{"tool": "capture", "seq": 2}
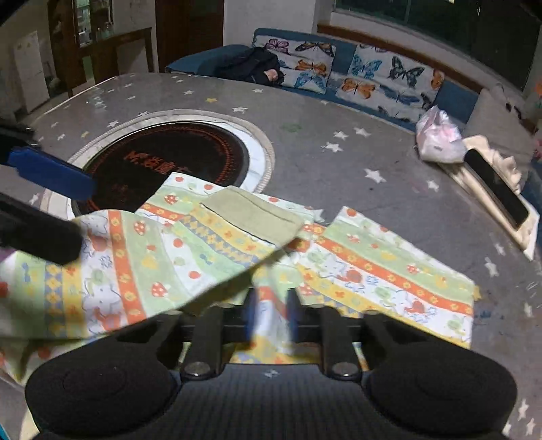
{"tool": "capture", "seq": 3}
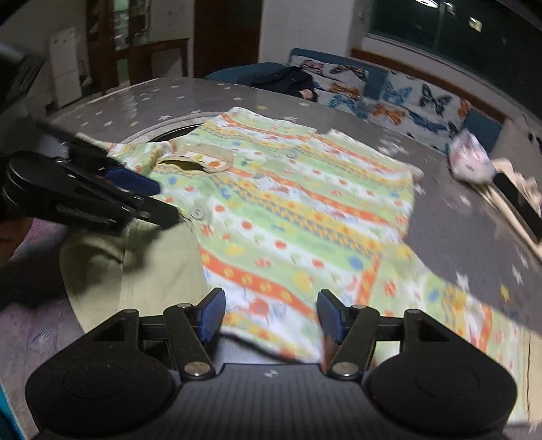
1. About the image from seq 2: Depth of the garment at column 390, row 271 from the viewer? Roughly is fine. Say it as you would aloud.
eight inches
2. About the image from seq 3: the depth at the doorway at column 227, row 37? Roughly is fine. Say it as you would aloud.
seventy-four inches
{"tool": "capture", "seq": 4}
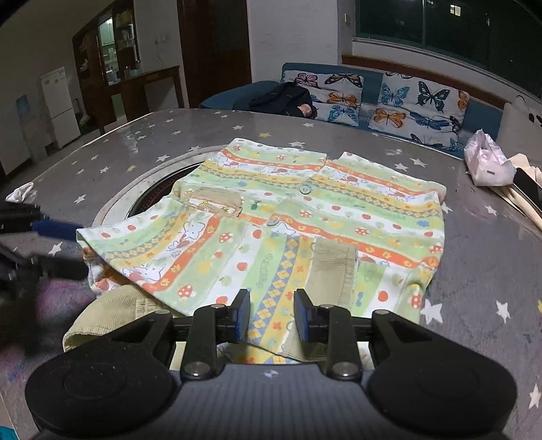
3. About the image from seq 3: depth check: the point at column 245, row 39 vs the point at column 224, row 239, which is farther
the point at column 245, row 39
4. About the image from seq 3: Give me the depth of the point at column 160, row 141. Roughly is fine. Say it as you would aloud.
fourteen inches
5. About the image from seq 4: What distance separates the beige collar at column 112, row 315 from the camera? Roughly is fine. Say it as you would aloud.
six inches
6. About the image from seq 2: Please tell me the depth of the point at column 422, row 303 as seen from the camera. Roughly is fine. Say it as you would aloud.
seven inches
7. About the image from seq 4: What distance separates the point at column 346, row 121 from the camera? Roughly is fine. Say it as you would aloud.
fifty-six inches
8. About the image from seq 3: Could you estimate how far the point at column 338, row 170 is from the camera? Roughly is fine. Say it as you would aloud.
twelve inches
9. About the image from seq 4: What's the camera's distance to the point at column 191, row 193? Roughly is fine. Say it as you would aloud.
twelve inches
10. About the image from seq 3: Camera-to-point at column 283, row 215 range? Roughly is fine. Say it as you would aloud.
nine inches
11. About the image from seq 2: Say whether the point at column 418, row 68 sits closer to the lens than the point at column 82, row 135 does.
no
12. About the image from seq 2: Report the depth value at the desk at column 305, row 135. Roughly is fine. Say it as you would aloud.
fourteen inches
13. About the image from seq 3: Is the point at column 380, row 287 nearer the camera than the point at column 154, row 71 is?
yes
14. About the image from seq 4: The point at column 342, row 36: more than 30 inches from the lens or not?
yes
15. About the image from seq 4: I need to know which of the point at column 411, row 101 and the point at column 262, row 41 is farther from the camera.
the point at column 262, row 41
